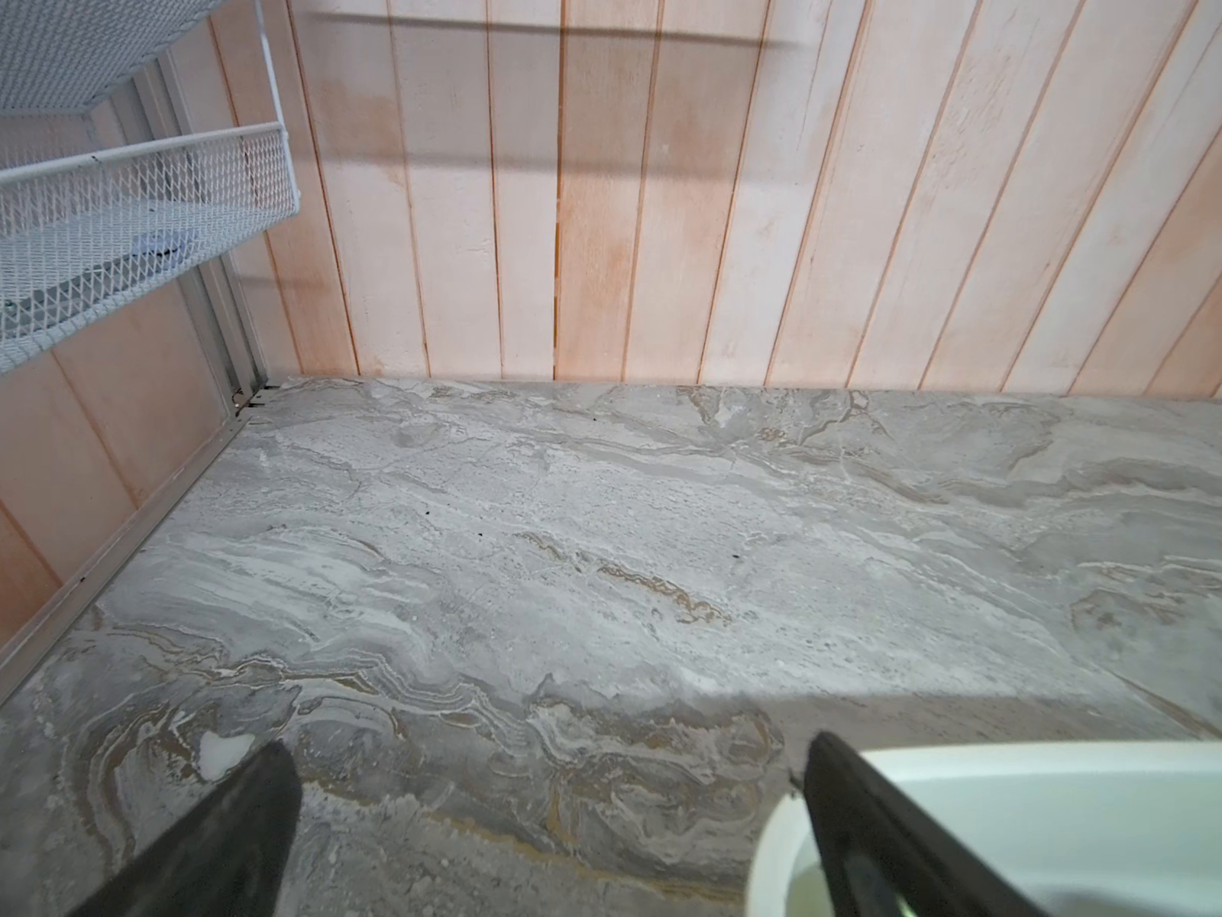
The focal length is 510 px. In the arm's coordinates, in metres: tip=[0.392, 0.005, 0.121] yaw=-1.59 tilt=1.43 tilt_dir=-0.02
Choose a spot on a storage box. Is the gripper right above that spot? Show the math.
Storage box: pixel (1021, 762)
Going straight down, the gripper lands: below the image
Offset right in the image ~ 0.126 m
Offset up in the image ~ 0.020 m
Image right, in the arm's axes = (cos(yaw), sin(yaw)) = (cos(-1.59), sin(-1.59)) = (-0.019, -1.000)
Image up, in the arm's axes = (-sin(yaw), cos(yaw)) = (1.000, -0.019)
Move = offset right * image right + offset up * image up = 0.126 * (-0.019, -1.000) + 0.020 * (1.000, -0.019) = (0.018, -0.126) m
Target = tip + move = (0.392, 0.005) + (0.018, -0.126) = (0.410, -0.121) m
Distance to move = sqrt(0.018**2 + (-0.126)**2) = 0.127 m
Lined up (within 0.02 m)? 0.127 >= 0.02, so no
